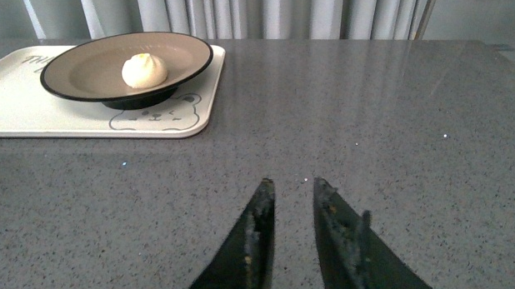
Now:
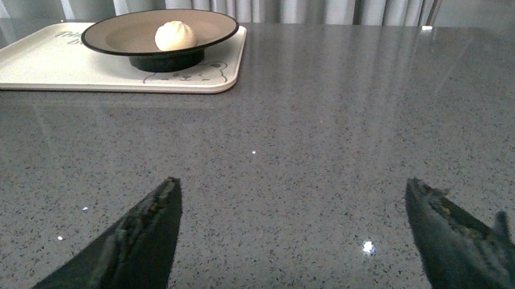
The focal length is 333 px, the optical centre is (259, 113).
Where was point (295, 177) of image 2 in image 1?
hidden
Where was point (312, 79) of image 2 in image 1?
[291, 115]
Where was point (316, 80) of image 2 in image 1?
[295, 115]
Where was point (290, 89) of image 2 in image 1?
[266, 129]
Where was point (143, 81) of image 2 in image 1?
[109, 122]
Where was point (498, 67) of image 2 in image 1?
[490, 92]
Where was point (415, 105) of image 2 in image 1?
[400, 147]
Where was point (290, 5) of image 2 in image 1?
[273, 20]
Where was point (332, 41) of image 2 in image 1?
[316, 61]
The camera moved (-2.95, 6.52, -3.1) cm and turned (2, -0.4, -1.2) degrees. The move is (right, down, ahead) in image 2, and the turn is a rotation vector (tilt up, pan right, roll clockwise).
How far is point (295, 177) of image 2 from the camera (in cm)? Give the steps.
Match in image 1: hidden, so can't triangulate
Depth ~ 28.4 cm
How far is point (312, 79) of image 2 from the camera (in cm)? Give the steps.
Match in image 1: (291, 115)
Lens distortion: small
With the camera's turn undone = (291, 115) rotated by (-2, 0.4, 1.2) degrees = (293, 127)
Shift in y = 127 - 79 = 48 px
Pixels from centre = 127 - 113 = 14 px
Depth = (focal length * move down - pixels from centre * move ahead) / shift = (333 * 6.52 - 14 * (-3.1)) / 48 = (2171.16 - (-43.4)) / 48 = 2214.56 / 48 = 46.1 cm
